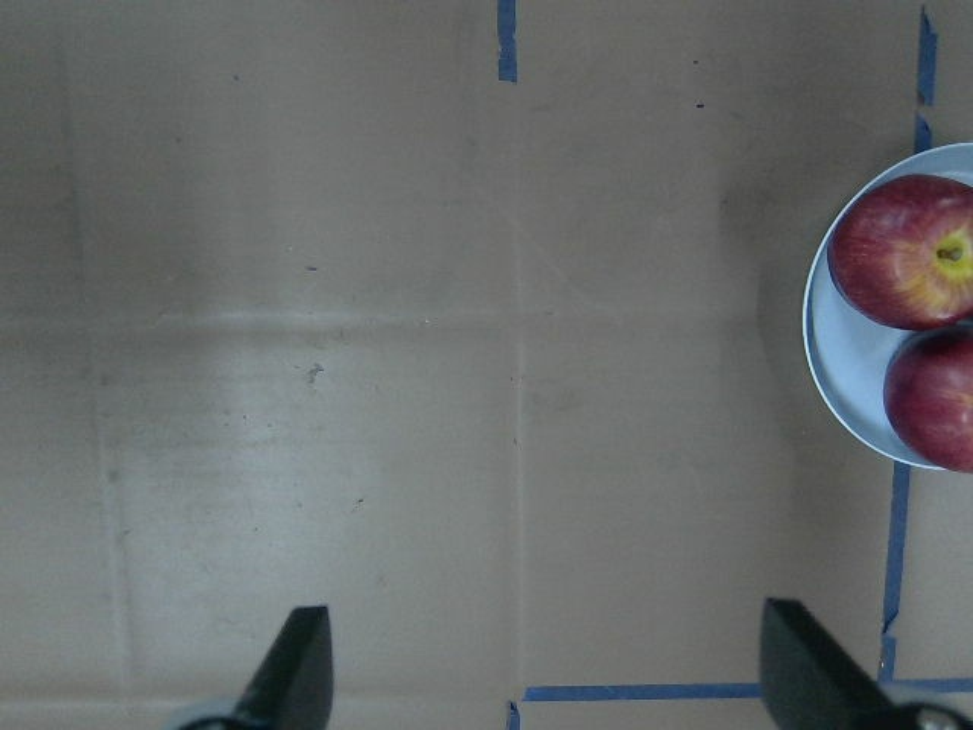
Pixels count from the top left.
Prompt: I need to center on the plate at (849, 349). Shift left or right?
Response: Right

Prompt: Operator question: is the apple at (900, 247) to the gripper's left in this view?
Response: No

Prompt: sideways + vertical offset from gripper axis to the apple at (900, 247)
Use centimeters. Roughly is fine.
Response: 19cm to the right; 10cm up

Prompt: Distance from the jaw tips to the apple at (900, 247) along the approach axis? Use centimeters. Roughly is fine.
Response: 19cm

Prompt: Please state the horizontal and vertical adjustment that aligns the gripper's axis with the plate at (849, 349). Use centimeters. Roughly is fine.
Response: 19cm to the right; 4cm up

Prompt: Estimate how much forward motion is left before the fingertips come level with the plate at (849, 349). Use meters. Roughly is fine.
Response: 0.25m

